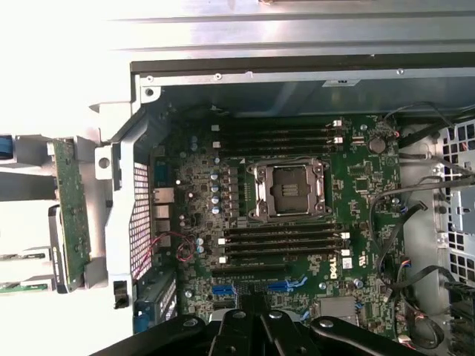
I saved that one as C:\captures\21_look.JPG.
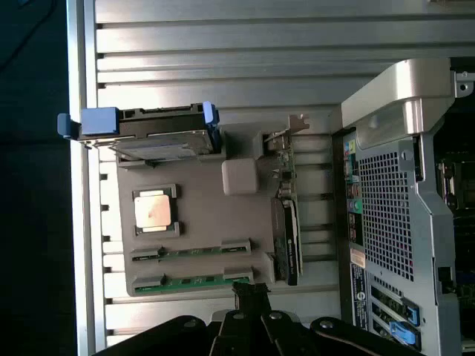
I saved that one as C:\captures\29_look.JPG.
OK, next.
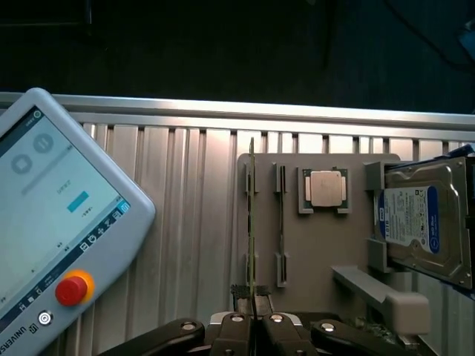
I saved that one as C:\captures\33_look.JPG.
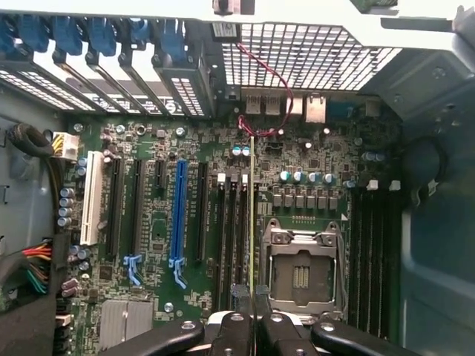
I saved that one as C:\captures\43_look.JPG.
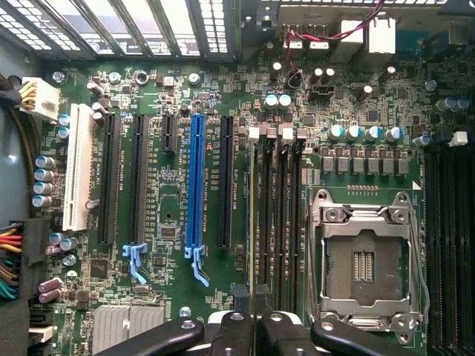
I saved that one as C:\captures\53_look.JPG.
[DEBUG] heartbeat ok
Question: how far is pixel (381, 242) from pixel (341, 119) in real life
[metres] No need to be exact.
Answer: about 0.09 m

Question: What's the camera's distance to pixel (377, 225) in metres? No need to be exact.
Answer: about 0.19 m

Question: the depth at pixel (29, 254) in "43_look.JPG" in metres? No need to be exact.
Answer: about 0.23 m

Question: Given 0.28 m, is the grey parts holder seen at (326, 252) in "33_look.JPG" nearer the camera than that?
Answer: no

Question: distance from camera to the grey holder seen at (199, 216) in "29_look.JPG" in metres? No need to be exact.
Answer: about 0.37 m

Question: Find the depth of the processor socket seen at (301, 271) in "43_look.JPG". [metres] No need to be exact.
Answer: about 0.27 m

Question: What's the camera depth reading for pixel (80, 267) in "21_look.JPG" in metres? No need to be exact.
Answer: about 0.32 m

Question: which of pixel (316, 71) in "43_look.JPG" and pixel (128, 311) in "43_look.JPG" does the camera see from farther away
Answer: pixel (128, 311) in "43_look.JPG"

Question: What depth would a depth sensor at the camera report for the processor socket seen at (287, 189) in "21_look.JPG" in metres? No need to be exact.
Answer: about 0.36 m

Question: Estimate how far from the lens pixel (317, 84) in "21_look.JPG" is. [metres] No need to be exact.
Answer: about 0.26 m

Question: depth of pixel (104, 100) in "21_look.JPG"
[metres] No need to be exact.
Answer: about 0.21 m

